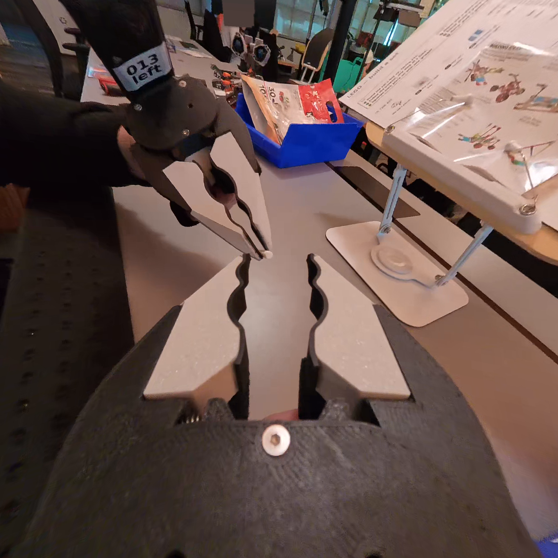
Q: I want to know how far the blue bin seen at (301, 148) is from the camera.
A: 0.574 meters
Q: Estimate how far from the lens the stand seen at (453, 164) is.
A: 0.255 meters
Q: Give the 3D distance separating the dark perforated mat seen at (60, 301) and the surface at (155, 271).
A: 0.096 meters
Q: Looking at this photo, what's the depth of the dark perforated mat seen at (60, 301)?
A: 0.233 meters
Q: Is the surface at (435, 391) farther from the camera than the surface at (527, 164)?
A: nope
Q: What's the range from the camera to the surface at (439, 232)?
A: 0.527 meters
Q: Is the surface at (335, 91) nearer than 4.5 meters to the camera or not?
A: yep
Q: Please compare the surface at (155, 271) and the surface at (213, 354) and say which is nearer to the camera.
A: the surface at (213, 354)
